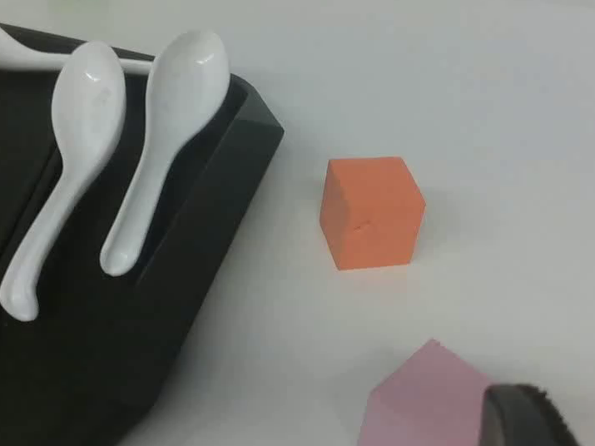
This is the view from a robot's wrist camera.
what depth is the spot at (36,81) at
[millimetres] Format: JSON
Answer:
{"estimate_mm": 421}
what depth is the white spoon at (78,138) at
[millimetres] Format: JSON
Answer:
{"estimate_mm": 365}
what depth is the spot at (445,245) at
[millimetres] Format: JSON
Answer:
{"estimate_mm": 348}
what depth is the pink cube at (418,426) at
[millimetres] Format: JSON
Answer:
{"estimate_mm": 228}
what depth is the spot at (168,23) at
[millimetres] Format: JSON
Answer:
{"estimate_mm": 496}
